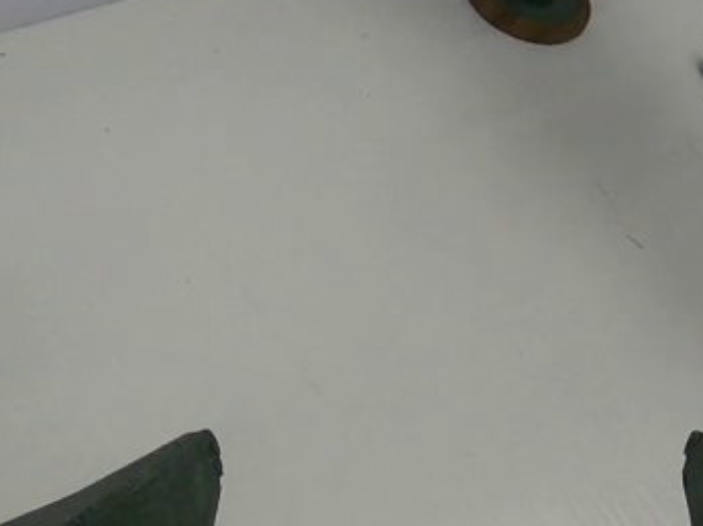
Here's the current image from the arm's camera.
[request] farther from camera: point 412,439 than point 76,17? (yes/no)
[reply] No
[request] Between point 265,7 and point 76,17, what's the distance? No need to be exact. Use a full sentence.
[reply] The actual distance between point 265,7 and point 76,17 is close to 4 inches.
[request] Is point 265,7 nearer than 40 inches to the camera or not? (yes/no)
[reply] Yes
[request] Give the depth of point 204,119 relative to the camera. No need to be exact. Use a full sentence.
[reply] The distance between the camera and point 204,119 comes out to 18 inches.
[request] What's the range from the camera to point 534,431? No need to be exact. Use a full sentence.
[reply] In this image, the depth of point 534,431 is roughly 15 inches.
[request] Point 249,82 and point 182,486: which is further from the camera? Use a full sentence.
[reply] For point 249,82 versus point 182,486, the deeper object is point 249,82.
